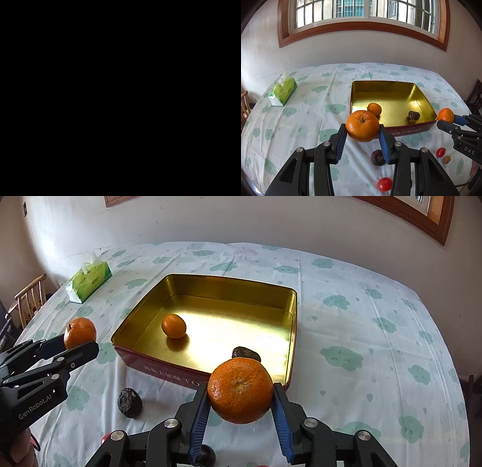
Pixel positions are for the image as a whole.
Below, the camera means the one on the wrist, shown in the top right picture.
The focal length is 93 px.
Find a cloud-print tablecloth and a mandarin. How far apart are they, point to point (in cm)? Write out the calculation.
Cloud-print tablecloth: at (313, 108), depth ≈ 27.2 cm
Mandarin: at (362, 126), depth ≈ 10.0 cm
Difference in the image plane ≈ 15.9 cm
Depth difference = 27.2 - 10.0 = 17.2 cm
Straight-line distance = sqrt(difference in the image plane^2 + depth difference^2) = sqrt(15.9^2 + 17.2^2) = 23.4 cm
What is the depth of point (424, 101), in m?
0.257
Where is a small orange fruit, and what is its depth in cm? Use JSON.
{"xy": [374, 108], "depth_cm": 24.1}
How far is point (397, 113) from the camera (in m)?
0.267
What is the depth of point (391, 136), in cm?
8.8
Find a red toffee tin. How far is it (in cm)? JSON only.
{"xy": [406, 132], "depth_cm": 20.1}
